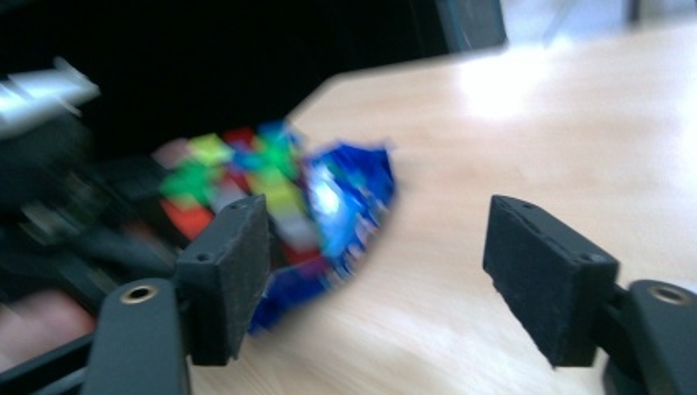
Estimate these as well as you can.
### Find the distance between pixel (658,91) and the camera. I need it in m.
0.302 m.

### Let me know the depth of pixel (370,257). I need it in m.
0.297 m.

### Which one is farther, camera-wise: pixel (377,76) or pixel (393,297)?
Pixel (377,76).

